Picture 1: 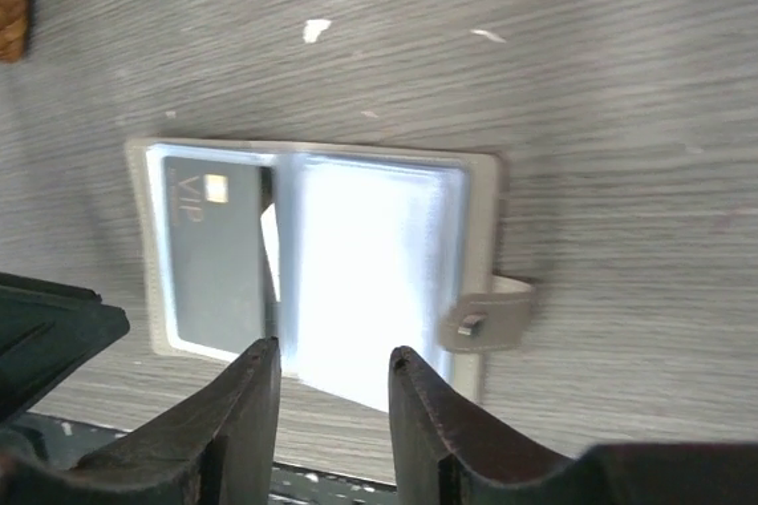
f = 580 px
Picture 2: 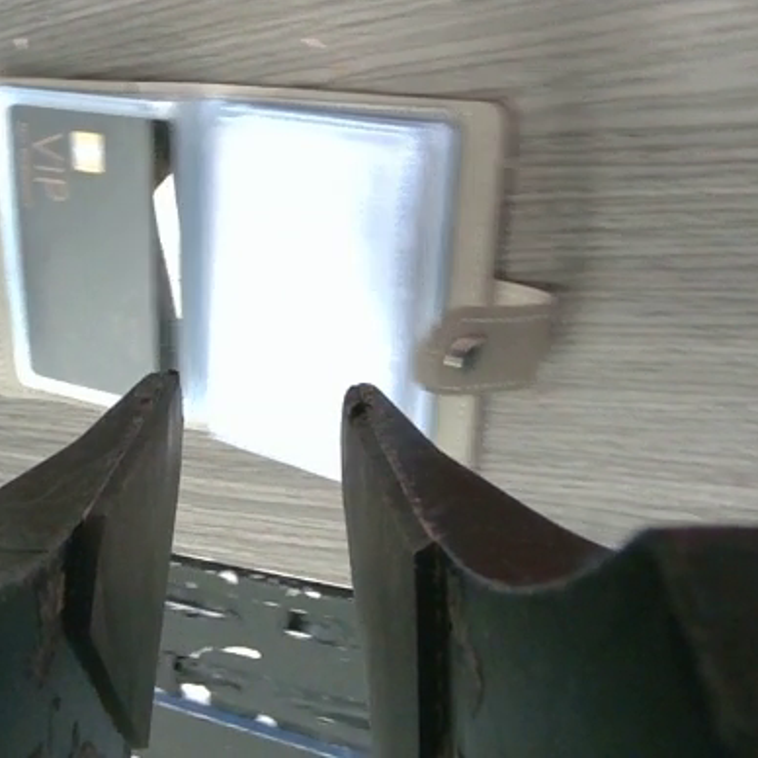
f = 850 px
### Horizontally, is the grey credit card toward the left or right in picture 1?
Left.

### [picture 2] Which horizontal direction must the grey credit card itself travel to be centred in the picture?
Right.

